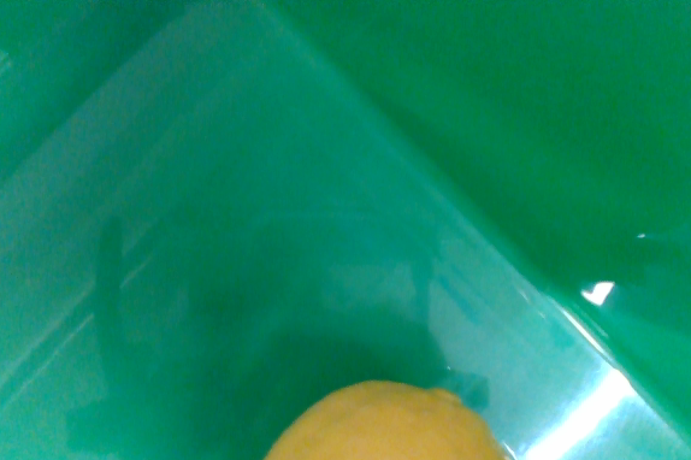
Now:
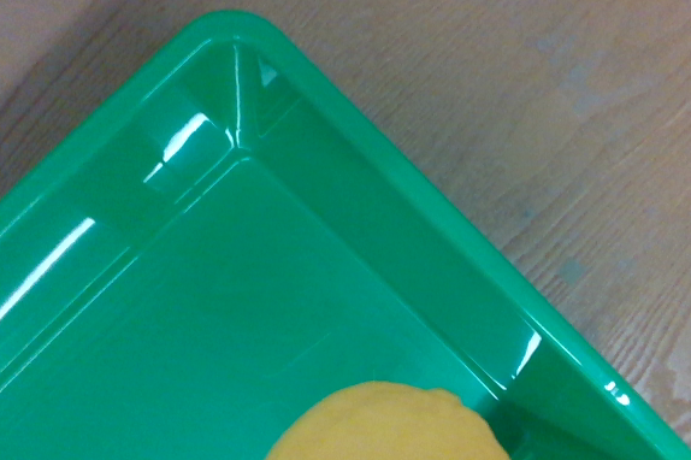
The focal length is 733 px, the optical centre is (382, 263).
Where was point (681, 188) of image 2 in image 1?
out of view
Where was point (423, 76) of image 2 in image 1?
out of view
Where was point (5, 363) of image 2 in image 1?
out of view
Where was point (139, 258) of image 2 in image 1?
out of view
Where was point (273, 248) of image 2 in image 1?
[260, 169]
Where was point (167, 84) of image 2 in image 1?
out of view
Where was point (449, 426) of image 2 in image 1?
moved
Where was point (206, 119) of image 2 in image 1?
out of view
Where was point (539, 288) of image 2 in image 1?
out of view
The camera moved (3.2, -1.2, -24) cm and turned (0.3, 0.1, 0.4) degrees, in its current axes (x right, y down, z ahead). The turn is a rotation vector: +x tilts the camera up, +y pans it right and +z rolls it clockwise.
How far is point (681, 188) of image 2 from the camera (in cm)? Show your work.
Match in image 1: out of view, so can't triangulate
Depth by eye: about 44.2 cm
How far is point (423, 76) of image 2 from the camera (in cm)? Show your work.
Match in image 1: out of view, so can't triangulate
Depth by eye: about 41.4 cm
